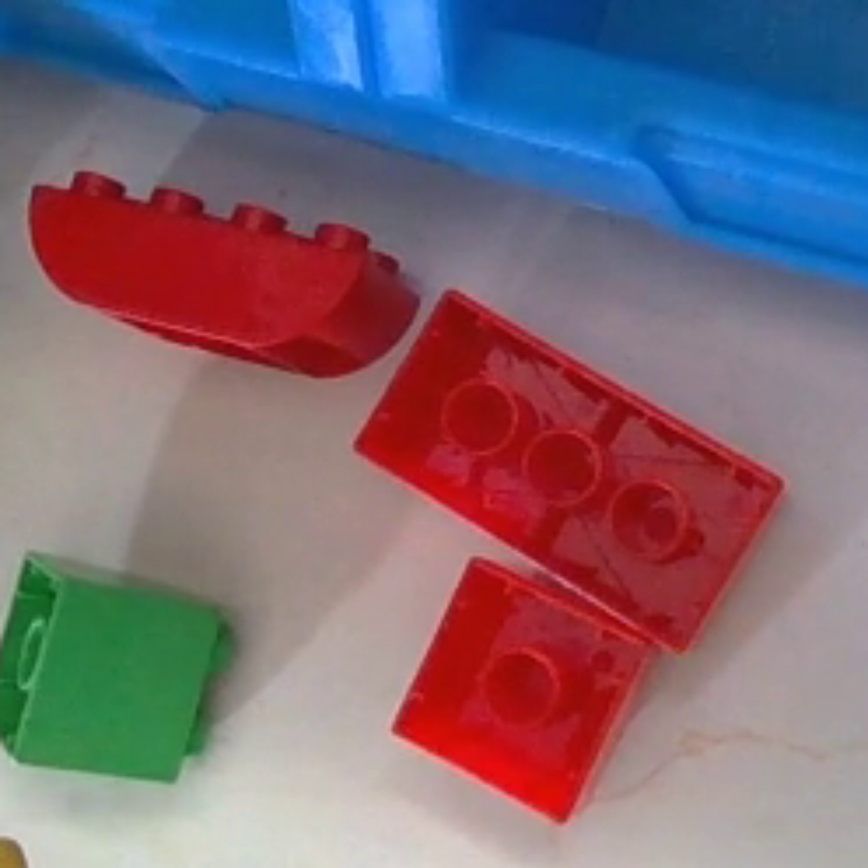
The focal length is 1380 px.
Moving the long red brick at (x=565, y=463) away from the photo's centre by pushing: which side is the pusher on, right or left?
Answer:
left
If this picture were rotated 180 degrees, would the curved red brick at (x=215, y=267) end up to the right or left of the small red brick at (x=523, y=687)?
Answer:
right
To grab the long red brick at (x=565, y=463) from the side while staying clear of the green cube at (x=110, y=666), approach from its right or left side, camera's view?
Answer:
right
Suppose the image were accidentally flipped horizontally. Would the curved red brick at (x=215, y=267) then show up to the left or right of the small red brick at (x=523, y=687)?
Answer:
right
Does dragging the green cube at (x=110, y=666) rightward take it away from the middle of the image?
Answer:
no
